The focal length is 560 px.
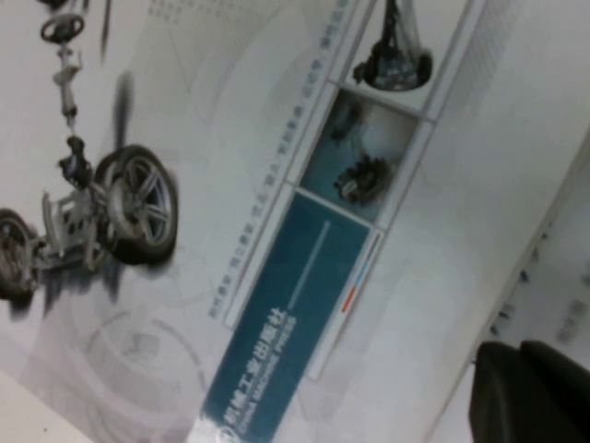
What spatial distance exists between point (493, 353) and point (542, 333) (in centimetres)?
3.8

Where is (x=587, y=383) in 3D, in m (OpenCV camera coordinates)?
(0.050, 0.025, 0.095)

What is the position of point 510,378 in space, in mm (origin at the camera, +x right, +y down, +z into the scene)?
(37, 25, 97)

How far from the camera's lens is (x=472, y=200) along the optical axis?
0.403ft

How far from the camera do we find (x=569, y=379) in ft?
0.316

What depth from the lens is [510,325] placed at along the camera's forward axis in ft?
0.461

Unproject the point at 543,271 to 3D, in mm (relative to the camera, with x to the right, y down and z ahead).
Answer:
(61, 9, 137)

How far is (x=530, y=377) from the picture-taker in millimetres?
97

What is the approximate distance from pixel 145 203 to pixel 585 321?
0.376 feet

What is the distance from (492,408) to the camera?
10.3 cm

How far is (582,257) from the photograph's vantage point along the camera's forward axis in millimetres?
134

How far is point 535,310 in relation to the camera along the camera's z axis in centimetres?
13.8

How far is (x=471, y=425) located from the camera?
119mm

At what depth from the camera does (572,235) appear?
0.134m
